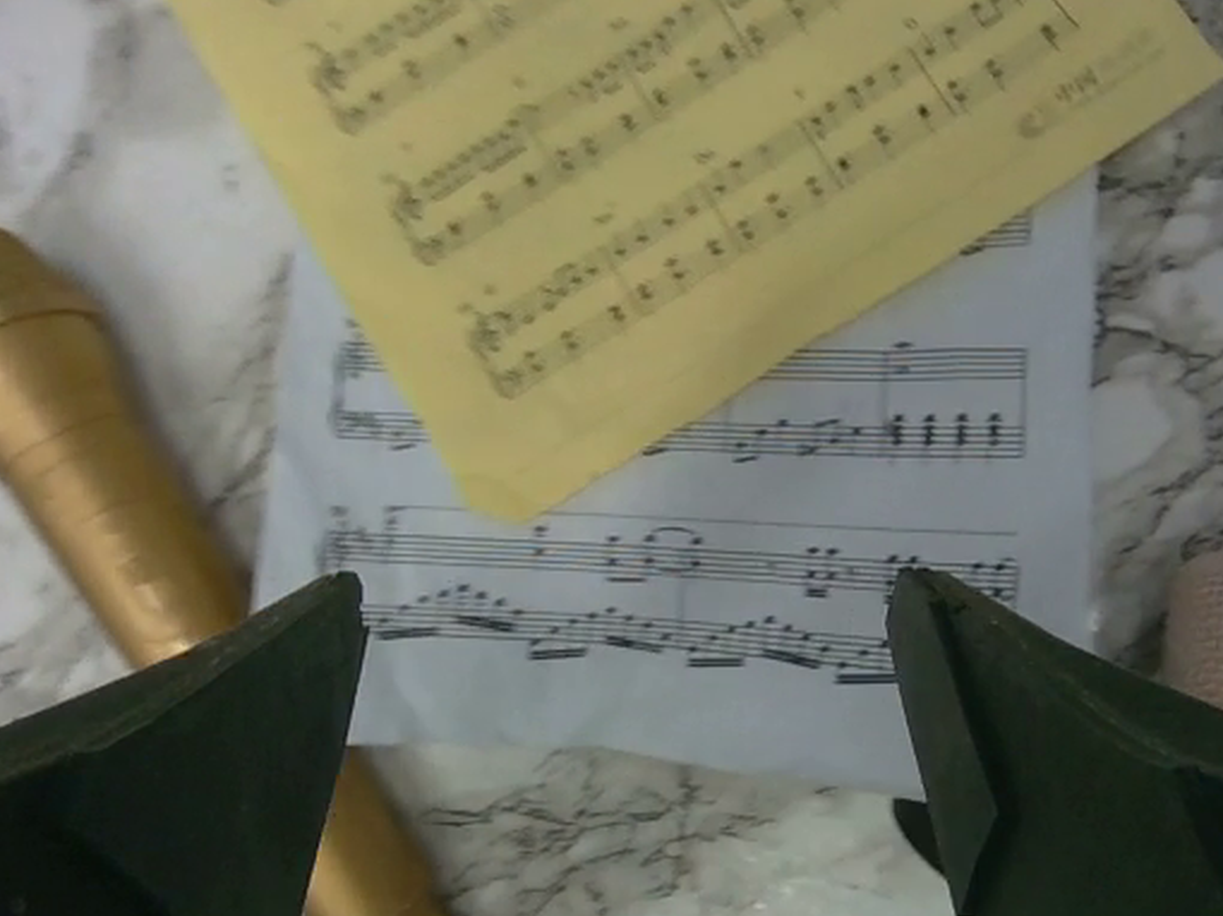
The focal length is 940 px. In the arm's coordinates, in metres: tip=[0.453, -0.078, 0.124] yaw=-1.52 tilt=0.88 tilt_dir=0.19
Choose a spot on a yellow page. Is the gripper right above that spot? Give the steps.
Yellow page: at (684, 109)
Going straight down, the gripper lands at: (711, 549)
Error right in the picture: about -0.005 m
Error up in the picture: about 0.114 m
Picture right, in the arm's axes = (cos(yaw), sin(yaw)) = (cos(-1.52), sin(-1.52)) = (0.051, -0.999)
Picture up, in the arm's axes = (-sin(yaw), cos(yaw)) = (0.999, 0.051)
Move = error right * picture right + error up * picture up = -0.005 * (0.051, -0.999) + 0.114 * (0.999, 0.051) = (0.114, 0.011) m
New position = tip + move = (0.453, -0.078) + (0.114, 0.011) = (0.567, -0.067) m
Distance to move = sqrt(0.114^2 + 0.011^2) = 0.115 m
Lined up (within 0.02 m)? 0.115 >= 0.02, so no
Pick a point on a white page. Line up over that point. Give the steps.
White page: at (806, 540)
Going straight down, the gripper lands at: (711, 549)
Error right in the picture: about 0.025 m
Error up in the picture: about 0.003 m
Picture right, in the arm's axes = (cos(yaw), sin(yaw)) = (cos(-1.52), sin(-1.52)) = (0.051, -0.999)
Picture up, in the arm's axes = (-sin(yaw), cos(yaw)) = (0.999, 0.051)
Move = error right * picture right + error up * picture up = 0.025 * (0.051, -0.999) + 0.003 * (0.999, 0.051) = (0.004, -0.025) m
New position = tip + move = (0.453, -0.078) + (0.004, -0.025) = (0.457, -0.103) m
Distance to move = sqrt(0.004^2 + (-0.025)^2) = 0.025 m
Lined up already (within 0.02 m)? 0.025 >= 0.02, so no
